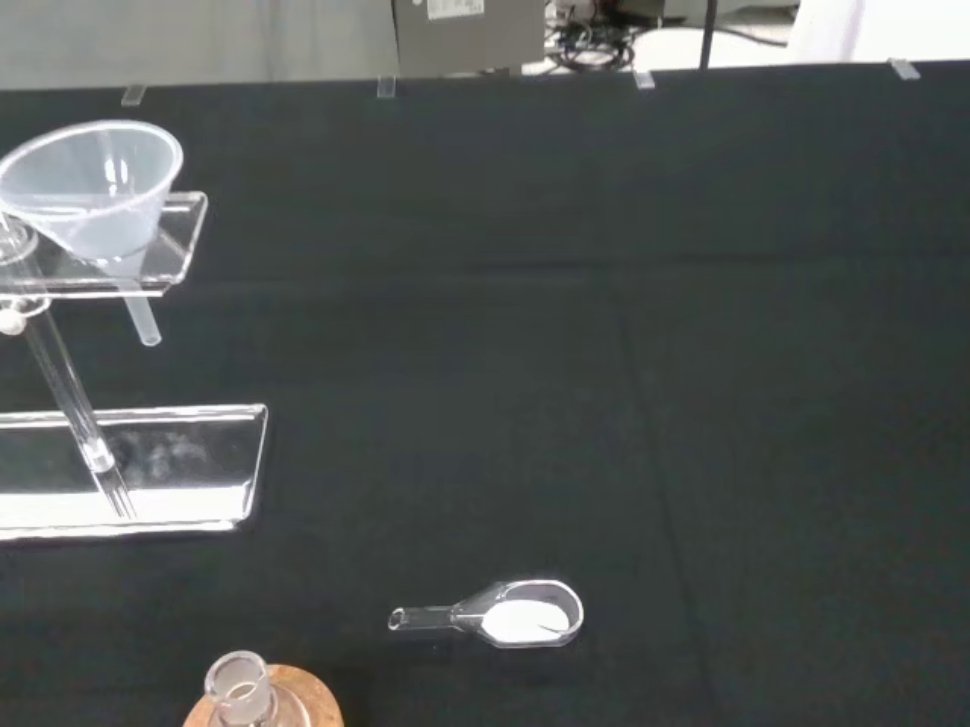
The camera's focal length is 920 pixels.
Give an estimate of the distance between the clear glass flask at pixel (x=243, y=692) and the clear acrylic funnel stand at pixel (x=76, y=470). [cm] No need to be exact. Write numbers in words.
twenty-six centimetres
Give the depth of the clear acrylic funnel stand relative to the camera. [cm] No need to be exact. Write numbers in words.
sixty centimetres
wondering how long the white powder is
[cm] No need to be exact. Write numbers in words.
five centimetres
